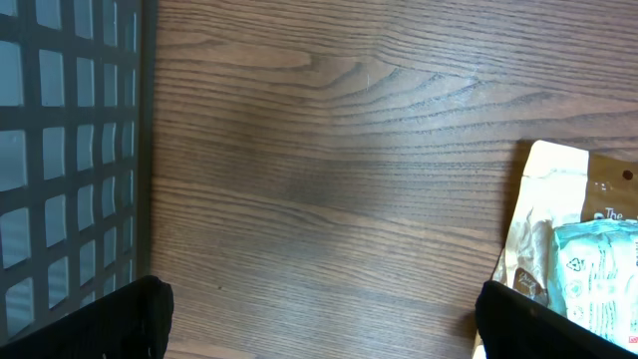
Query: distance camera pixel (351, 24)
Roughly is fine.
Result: Around 25 centimeters.
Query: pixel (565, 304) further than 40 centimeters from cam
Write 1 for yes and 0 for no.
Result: 0
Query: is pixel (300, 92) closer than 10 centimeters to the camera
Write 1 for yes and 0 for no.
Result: 0
